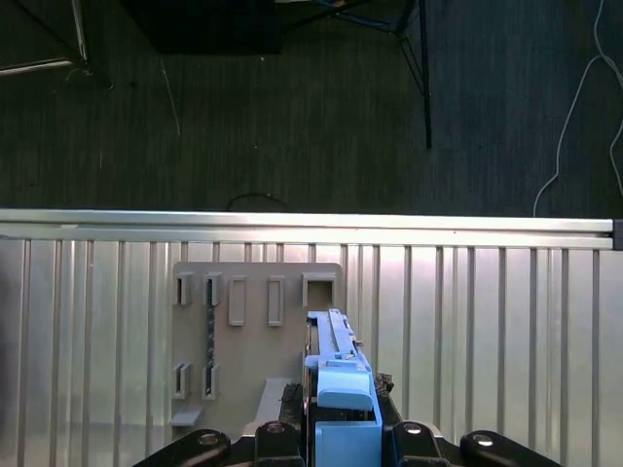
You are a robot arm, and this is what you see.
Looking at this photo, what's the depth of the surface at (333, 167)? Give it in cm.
about 128.9 cm
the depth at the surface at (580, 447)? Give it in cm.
about 47.4 cm
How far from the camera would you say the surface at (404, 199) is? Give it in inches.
about 50.6 in
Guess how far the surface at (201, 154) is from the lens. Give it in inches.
about 50.9 in
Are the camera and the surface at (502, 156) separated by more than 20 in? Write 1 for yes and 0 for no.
1
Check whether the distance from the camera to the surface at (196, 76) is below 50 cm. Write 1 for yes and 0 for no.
0
